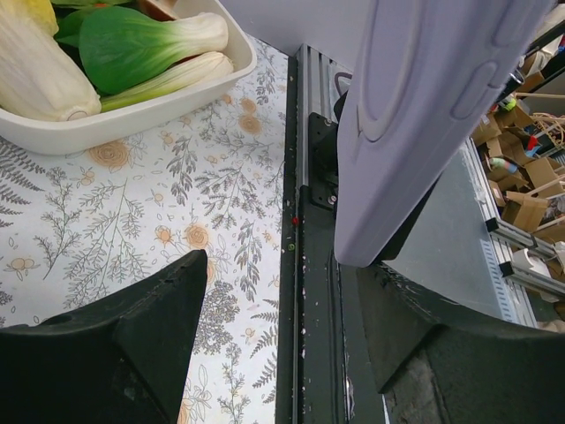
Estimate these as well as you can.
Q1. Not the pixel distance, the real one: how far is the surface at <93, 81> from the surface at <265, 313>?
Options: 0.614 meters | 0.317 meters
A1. 0.317 meters

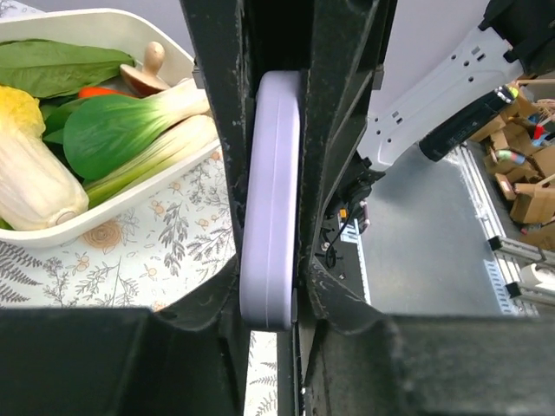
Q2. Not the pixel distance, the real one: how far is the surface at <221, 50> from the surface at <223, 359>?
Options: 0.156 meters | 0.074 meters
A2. 0.074 meters

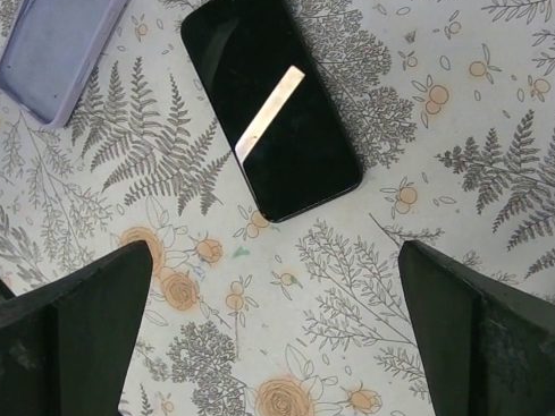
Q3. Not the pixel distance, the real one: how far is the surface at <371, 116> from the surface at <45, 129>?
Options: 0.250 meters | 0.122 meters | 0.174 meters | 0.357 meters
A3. 0.250 meters

